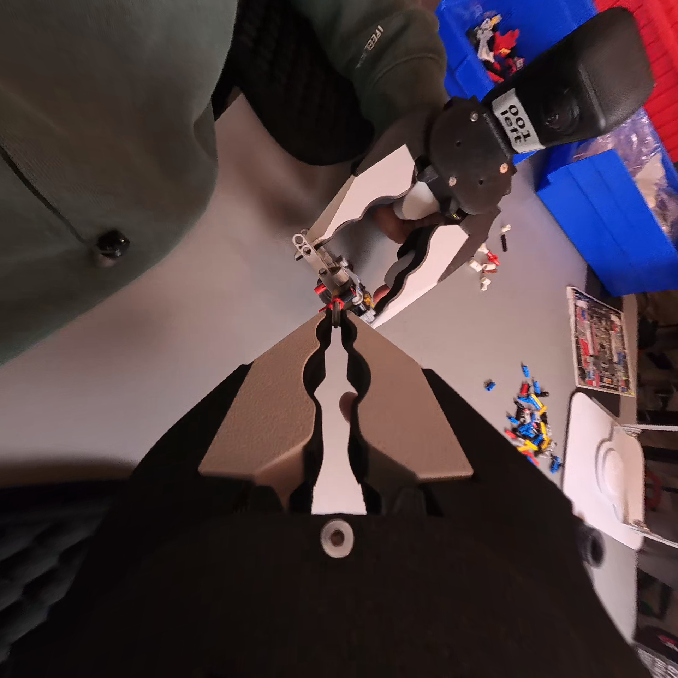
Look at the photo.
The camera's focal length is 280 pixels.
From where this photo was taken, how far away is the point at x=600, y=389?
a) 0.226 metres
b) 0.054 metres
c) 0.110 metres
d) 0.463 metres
d)

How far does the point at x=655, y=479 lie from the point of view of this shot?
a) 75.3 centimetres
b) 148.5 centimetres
b)

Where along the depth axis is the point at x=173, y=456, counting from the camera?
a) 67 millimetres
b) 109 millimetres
a)

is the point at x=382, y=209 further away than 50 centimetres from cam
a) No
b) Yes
a)

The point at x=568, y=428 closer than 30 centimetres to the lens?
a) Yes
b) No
b)

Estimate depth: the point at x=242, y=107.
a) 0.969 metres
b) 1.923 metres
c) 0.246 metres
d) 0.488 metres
c)

